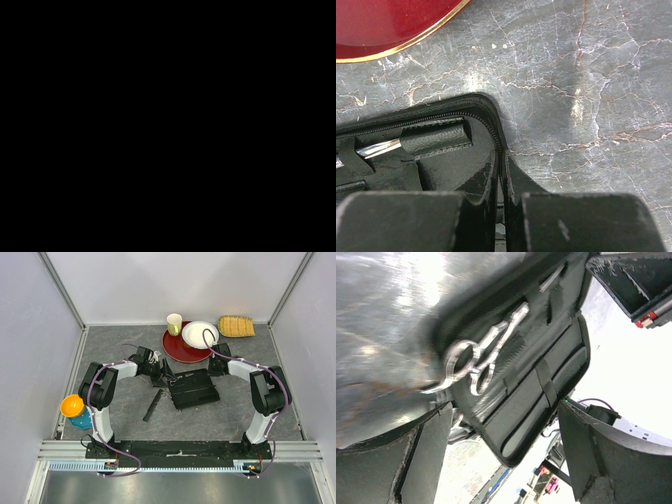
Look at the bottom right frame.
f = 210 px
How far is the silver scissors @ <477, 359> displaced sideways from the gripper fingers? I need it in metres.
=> My estimate is 0.019 metres left.
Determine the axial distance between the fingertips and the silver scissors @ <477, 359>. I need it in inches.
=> 0.9 inches or so.
